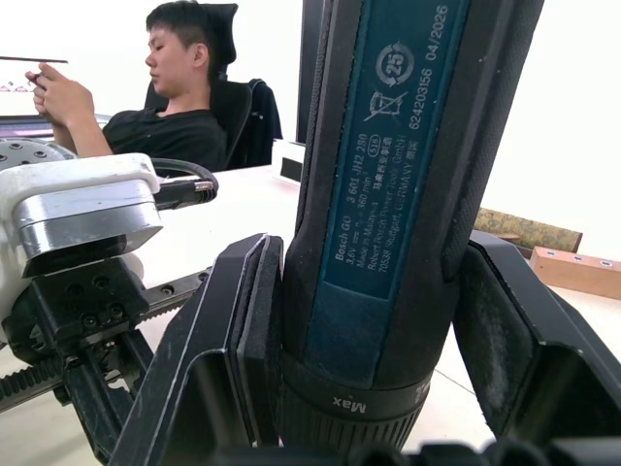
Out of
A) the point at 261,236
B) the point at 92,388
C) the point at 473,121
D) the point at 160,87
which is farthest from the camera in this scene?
the point at 160,87

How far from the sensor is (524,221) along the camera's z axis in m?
0.509

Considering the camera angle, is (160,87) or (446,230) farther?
(160,87)

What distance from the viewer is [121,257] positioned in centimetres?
14.6

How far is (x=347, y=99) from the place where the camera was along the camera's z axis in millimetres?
64

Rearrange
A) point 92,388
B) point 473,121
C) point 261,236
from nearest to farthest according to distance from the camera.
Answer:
point 473,121
point 261,236
point 92,388

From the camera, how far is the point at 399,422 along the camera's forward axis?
8.5 cm

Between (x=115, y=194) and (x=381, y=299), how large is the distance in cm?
8.5

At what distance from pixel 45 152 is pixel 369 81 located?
16.5 centimetres

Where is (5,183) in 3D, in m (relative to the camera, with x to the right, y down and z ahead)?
(-0.083, -0.013, 0.102)

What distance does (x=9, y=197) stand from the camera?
0.332 feet

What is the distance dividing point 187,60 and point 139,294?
2.907 ft

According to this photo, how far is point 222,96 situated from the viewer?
3.081 feet

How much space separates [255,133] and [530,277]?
0.958 meters

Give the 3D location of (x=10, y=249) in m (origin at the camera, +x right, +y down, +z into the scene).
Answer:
(-0.090, 0.005, 0.112)

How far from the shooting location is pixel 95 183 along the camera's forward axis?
0.361 ft

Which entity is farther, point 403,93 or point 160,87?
point 160,87

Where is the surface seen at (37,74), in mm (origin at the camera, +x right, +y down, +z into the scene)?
(-555, -316, 757)

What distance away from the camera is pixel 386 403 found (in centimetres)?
8.1

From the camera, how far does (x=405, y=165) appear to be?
6.4 cm

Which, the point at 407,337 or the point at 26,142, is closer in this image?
the point at 407,337

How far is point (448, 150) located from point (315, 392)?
5.7cm

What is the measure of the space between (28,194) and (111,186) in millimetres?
20
